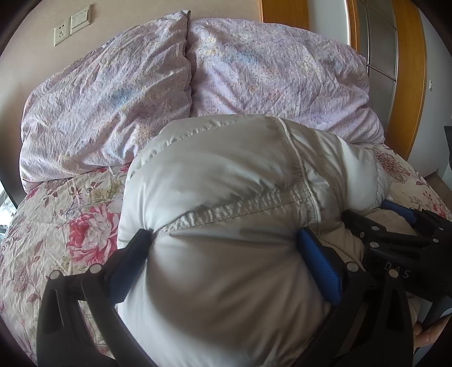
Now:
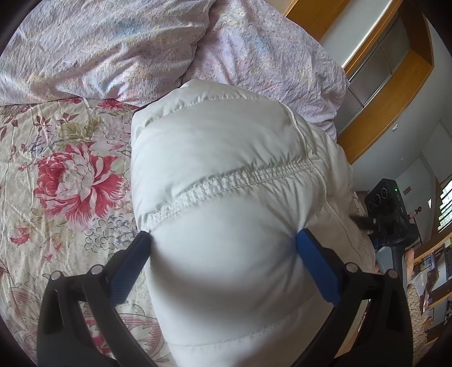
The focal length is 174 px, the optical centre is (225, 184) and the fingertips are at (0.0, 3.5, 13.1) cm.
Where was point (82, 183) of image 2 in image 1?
[101, 236]
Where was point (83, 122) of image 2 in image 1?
[106, 187]
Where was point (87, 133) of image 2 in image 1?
[109, 195]
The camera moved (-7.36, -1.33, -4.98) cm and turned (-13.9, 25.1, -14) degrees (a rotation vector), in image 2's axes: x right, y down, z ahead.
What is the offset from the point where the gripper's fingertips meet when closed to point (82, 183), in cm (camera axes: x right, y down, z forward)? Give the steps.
Same point in image 1: (101, 236)
Lens distortion: too large to triangulate
Depth ~ 14.7 cm
Right of the camera ~ -16.1 cm
Down from the camera ~ -0.1 cm
Offset = (right, down, depth) - fingertips = (-16.1, -0.1, 14.7) - (0.0, 3.5, 13.1) = (-16.1, -3.6, 1.6) cm
Would closing now pinch that exact spot? no
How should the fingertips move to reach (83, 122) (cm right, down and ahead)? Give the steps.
Same point in image 1: (106, 187)
Lens distortion: large, but it mostly cancels out here
With the camera's turn undone = (106, 187) rotated by (13.9, -25.1, 14) degrees = (-74, 67)
Shift in x = -74 - 83 = -157 px
Pixels from centre = -74 - 225 = -299 px
Depth = (focal length * move right - pixels from centre * move ahead) / shift = (174 * (-7.36) - (-299) * (-4.98)) / (-157) = (-1280.64 - 1489.02) / (-157) = -2769.66 / (-157) = 17.6 cm
Right of the camera ~ -20.4 cm
Down from the camera ~ -8.9 cm
Offset = (right, down, depth) - fingertips = (-20.4, -8.9, 17.6) - (0.0, 3.5, 13.1) = (-20.4, -12.4, 4.5) cm
Would closing now pinch that exact spot? no
